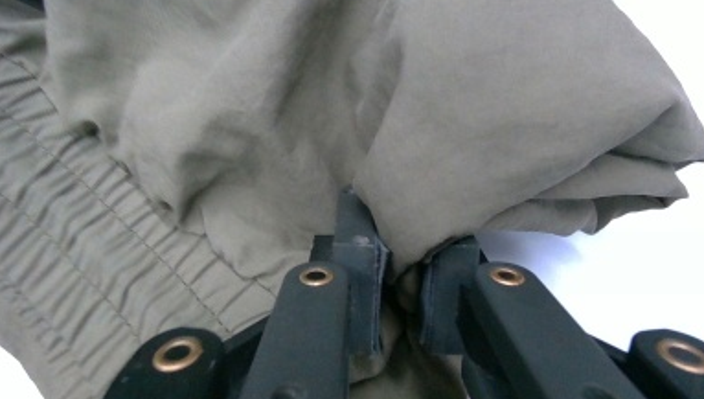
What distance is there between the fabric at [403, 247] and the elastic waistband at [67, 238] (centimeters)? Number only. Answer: 12.7
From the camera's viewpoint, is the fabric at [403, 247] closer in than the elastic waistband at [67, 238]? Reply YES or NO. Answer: YES
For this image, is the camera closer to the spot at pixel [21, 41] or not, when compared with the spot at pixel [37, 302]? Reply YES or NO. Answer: NO
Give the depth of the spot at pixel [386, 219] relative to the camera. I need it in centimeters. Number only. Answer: 8.2
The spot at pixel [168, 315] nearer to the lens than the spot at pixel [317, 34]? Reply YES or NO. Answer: NO
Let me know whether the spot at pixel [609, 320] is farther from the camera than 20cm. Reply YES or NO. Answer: NO
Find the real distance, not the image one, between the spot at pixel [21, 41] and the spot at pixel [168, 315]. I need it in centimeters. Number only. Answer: 15.0
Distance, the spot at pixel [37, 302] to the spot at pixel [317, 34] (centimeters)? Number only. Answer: 12.1
